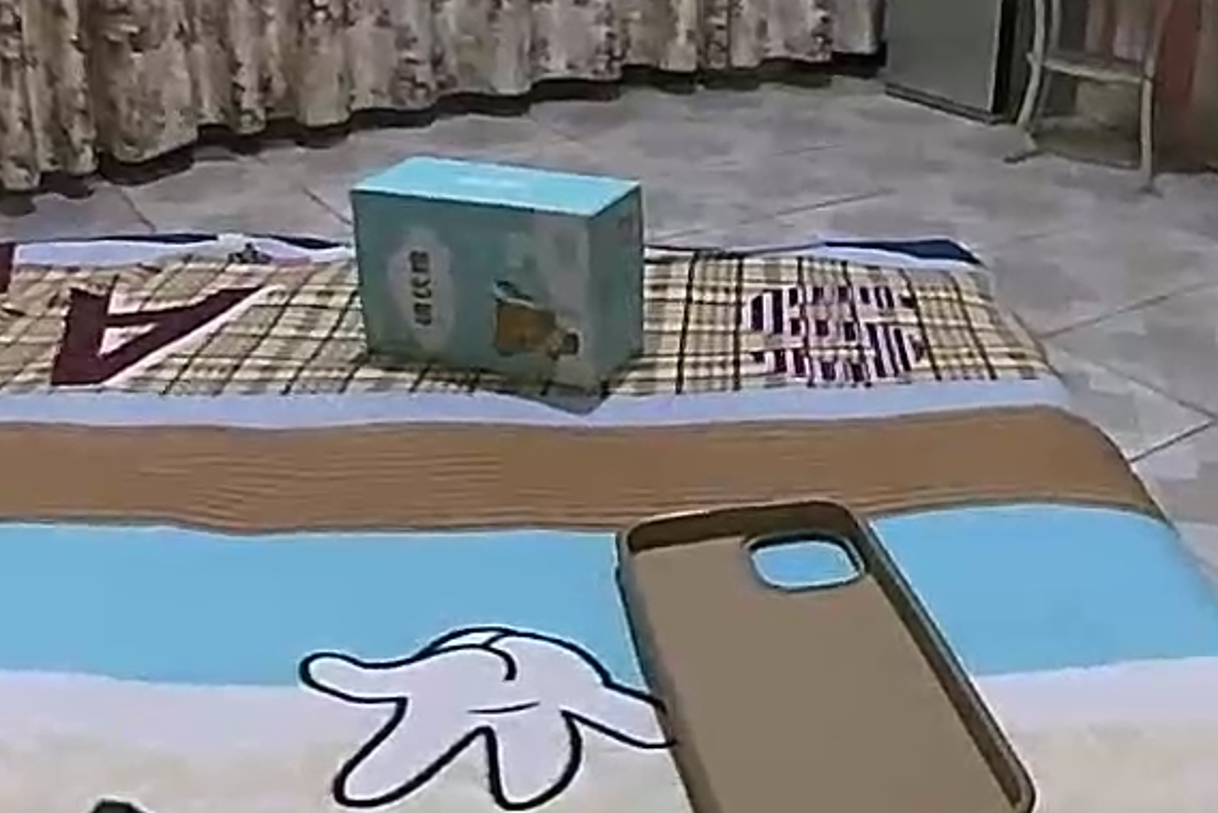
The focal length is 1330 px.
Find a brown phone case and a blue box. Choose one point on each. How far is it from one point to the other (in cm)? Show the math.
Brown phone case: at (841, 756), depth ≈ 30.6 cm
Blue box: at (485, 262), depth ≈ 48.8 cm
Gap in the image plane ≈ 18.0 cm
Depth gap = 48.8 - 30.6 = 18.2 cm
Straight-line distance = √(gap in the image plane² + depth gap²) = √(18.0² + 18.2²) = 25.6 cm
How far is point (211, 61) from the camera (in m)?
2.397
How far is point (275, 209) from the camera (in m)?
2.209
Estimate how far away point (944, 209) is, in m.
2.291
